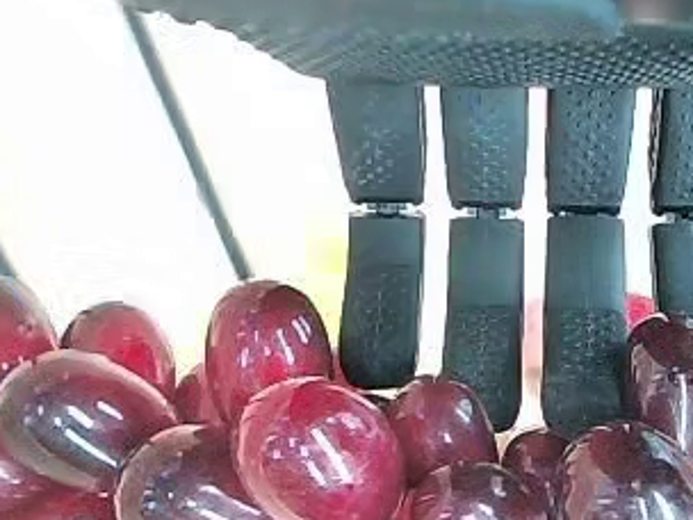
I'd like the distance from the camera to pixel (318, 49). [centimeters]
The camera is 8.0 centimeters from pixel (318, 49).

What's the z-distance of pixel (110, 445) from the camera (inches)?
4.1 inches or so.

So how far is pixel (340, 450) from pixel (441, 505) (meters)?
I get 0.014 meters.

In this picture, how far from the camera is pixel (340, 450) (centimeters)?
Close to 8.2 centimeters.

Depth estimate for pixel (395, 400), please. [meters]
I'd estimate 0.096 meters.

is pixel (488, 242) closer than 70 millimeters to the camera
No.

